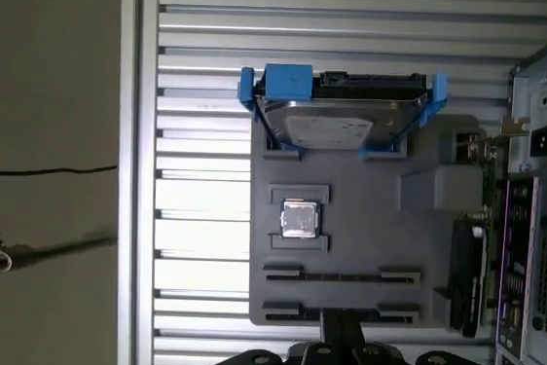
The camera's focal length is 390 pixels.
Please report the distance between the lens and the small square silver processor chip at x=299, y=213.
~355 mm.
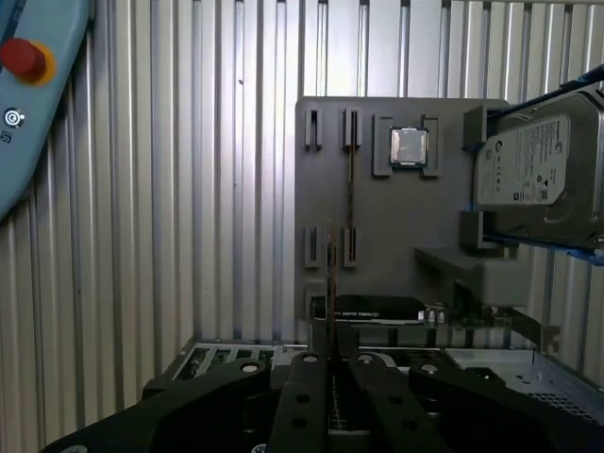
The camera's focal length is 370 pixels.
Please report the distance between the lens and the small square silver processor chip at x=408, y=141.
~339 mm.
